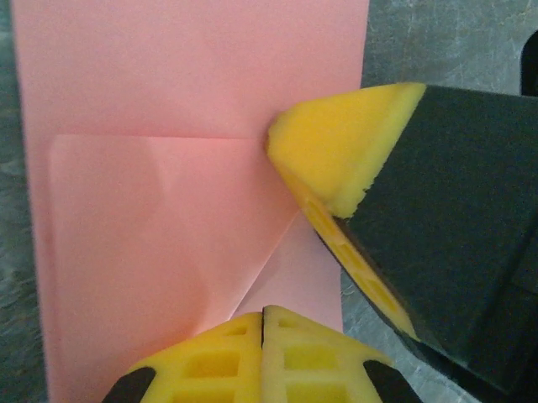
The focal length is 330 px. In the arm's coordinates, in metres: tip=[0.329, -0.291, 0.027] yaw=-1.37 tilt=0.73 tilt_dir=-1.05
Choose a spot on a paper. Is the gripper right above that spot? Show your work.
Paper: pixel (169, 76)
Where the gripper would land: (242, 306)
Gap right in the image ~ -0.018 m
Gap up in the image ~ 0.067 m
Image right, in the arm's axes = (cos(yaw), sin(yaw)) = (cos(-1.37), sin(-1.37)) = (0.199, -0.980)
Image up, in the arm's axes = (-sin(yaw), cos(yaw)) = (0.980, 0.199)
Move = gap right * image right + gap up * image up = -0.018 * (0.199, -0.980) + 0.067 * (0.980, 0.199) = (0.062, 0.031) m
New position = tip + move = (0.329, -0.291) + (0.062, 0.031) = (0.391, -0.260) m
Distance to move = sqrt(0.062**2 + 0.031**2) = 0.069 m
Lined up (within 0.02 m)? 0.069 >= 0.02, so no
